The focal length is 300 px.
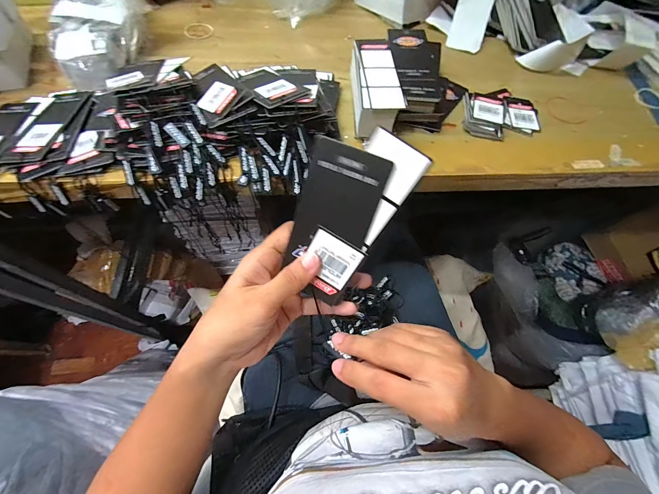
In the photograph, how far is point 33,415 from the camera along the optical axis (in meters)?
0.341

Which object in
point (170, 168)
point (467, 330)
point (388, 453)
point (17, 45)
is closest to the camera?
point (388, 453)

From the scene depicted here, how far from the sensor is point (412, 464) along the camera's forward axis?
0.213 metres

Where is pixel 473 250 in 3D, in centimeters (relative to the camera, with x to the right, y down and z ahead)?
(46.9, 1.1, 96.1)

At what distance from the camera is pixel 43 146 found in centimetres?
29.6

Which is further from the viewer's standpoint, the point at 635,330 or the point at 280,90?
the point at 635,330

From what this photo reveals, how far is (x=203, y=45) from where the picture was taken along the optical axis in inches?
16.33

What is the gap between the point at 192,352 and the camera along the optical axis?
194mm

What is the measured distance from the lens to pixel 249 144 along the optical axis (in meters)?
0.302

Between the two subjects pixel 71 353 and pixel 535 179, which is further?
pixel 71 353

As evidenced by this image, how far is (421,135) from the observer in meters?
0.357

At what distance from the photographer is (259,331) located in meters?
0.188

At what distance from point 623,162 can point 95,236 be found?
1.214m

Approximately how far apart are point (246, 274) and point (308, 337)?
0.763ft

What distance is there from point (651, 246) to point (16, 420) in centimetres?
122.2

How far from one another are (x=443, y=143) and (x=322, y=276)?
24.3 centimetres

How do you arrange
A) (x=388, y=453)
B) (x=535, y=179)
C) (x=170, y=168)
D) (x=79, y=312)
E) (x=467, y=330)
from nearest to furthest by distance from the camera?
(x=388, y=453) → (x=170, y=168) → (x=535, y=179) → (x=467, y=330) → (x=79, y=312)

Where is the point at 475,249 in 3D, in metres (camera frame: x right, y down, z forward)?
(0.472, 0.008, 0.955)

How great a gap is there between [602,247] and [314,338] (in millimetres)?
824

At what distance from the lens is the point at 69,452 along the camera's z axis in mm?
297

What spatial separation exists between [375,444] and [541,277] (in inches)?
30.15

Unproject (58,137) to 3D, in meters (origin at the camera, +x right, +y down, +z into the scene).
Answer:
(-0.280, -0.113, 0.304)

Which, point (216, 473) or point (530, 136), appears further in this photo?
point (530, 136)
